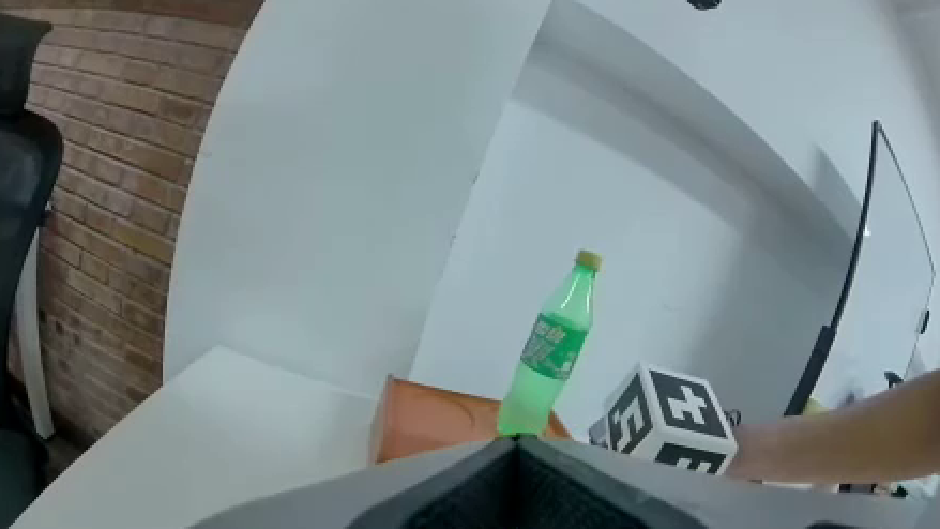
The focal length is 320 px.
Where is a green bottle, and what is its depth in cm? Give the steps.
Pixel: (562, 326)
Edges: (529, 335), (578, 357)
Size in pixels = √((578 - 529)² + (357 - 335)²) = 54 px
Real size ≈ 5.9 cm
Depth = focal length × real size / size in pixels = 320 × 5.9 / 54 = 35.0 cm
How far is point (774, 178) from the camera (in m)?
0.700
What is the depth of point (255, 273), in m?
0.392
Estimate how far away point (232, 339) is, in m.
0.397
